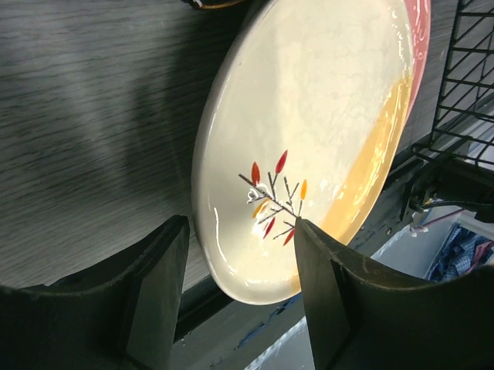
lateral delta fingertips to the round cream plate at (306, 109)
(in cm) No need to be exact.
right by 4 centimeters
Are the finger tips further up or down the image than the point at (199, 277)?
up
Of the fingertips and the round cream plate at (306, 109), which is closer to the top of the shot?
the round cream plate at (306, 109)
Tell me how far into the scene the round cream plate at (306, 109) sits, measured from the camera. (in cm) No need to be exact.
roughly 17 centimeters
